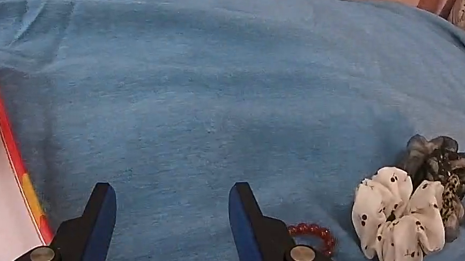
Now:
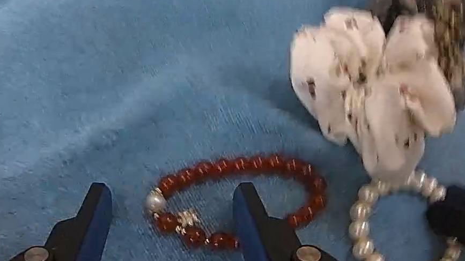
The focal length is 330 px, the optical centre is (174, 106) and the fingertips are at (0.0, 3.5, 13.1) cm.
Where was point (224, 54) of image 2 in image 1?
[306, 179]
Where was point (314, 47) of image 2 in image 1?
[370, 194]
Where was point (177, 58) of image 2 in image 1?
[274, 177]
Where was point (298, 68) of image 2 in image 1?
[358, 206]
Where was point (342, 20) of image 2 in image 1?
[389, 176]
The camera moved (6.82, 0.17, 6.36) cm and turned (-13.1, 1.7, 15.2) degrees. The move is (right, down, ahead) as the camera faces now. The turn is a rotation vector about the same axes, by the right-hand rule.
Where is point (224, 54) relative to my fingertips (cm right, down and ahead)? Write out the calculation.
In image 1: (306, 179)
Lens distortion: too large to triangulate
Estimated depth ≈ 15.8 cm
Right of the camera = (x - centre x) * depth / focal length = (224 - 174) * 15.8 / 330 = 2.4 cm
Down from the camera = (y - centre y) * depth / focal length = (54 - 106) * 15.8 / 330 = -2.5 cm
From the fingertips = (right, down, depth) - fingertips = (2.4, -2.5, 15.8) - (0.0, 3.5, 13.1) = (2.4, -6.0, 2.7) cm
Between the fingers? no
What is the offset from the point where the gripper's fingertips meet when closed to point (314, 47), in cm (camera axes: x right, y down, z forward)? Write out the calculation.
In image 1: (370, 194)
Lens distortion: too large to triangulate
Estimated depth ≈ 13.1 cm
Right of the camera ≈ 6.0 cm
Down from the camera ≈ -2.5 cm
From the fingertips = (right, down, depth) - fingertips = (6.0, -2.5, 13.1) - (0.0, 3.5, 13.1) = (6.0, -6.0, 0.0) cm
Between the fingers? no
